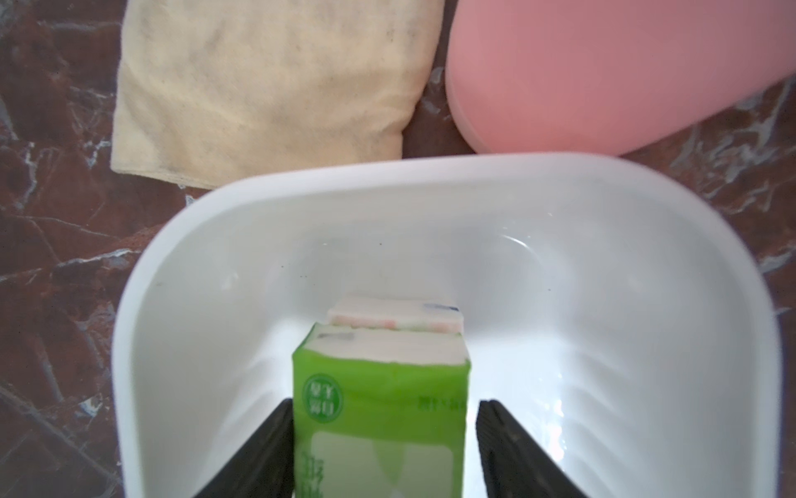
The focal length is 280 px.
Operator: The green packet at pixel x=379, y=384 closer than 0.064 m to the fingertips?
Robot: yes
